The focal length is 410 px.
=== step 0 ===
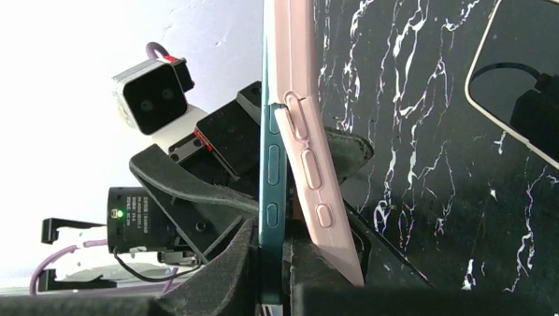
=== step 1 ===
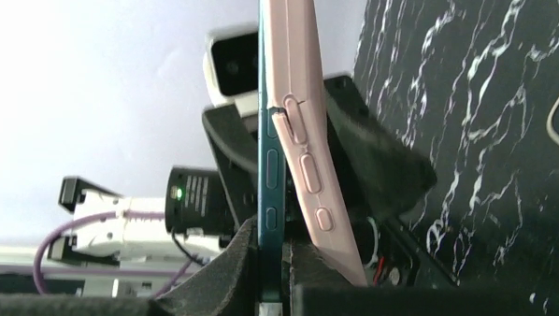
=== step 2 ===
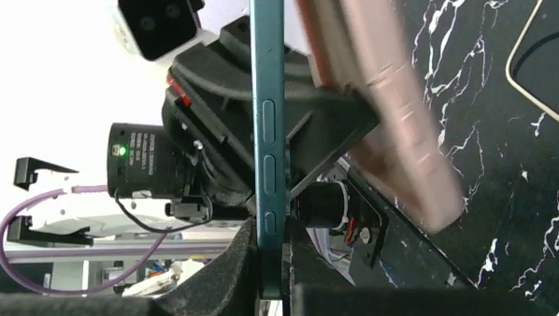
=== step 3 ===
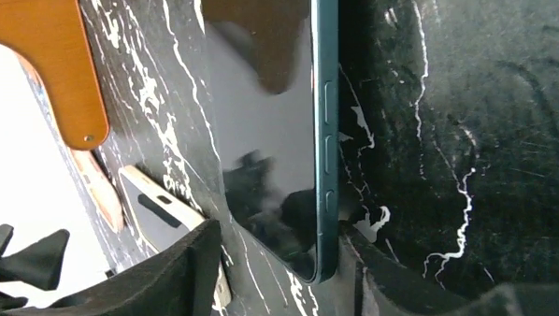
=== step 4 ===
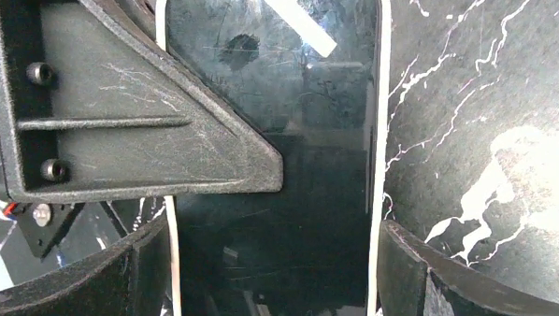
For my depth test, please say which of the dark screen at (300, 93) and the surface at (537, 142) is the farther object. I think the surface at (537, 142).
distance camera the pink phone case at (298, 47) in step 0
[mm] It's about 116 mm away.
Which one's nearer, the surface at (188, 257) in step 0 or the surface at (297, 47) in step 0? Should be the surface at (297, 47) in step 0.
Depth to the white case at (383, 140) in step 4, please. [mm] About 131 mm from the camera.
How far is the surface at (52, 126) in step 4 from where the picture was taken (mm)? It's about 124 mm away.
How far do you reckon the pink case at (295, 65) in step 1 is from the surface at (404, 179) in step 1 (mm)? It comes to 100 mm.
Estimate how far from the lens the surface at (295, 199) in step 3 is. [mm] The depth is 125 mm.
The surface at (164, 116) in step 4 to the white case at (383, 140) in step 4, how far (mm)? My estimate is 70 mm.
